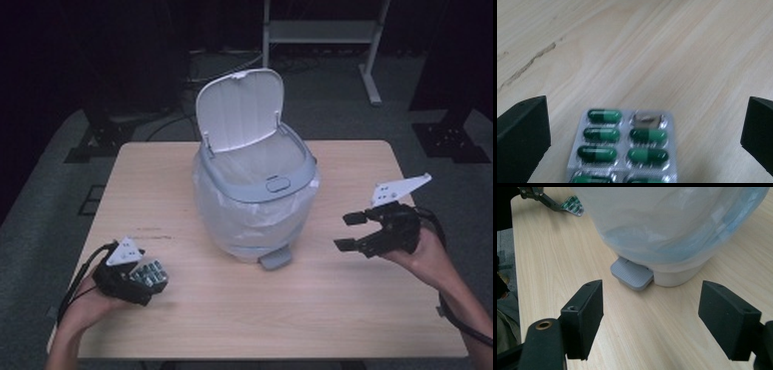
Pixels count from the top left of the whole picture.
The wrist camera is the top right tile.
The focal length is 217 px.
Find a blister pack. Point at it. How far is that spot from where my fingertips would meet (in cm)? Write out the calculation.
Where the fingertips would meet: at (644, 104), depth ≈ 11.4 cm
Blister pack: at (623, 158), depth ≈ 11.5 cm
Forward = object depth − fingertip depth = 11.5 − 11.4 = 0.1 cm
Right of the fingertips ≈ -1.1 cm
Down from the fingertips ≈ 2.9 cm
Straight-line distance = √(forward² + right² + down²) = √(0.1² + (-1.1)² + 2.9²) = 3.1 cm
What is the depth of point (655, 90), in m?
0.145
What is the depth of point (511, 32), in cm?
17.7
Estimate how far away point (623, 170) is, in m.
0.111
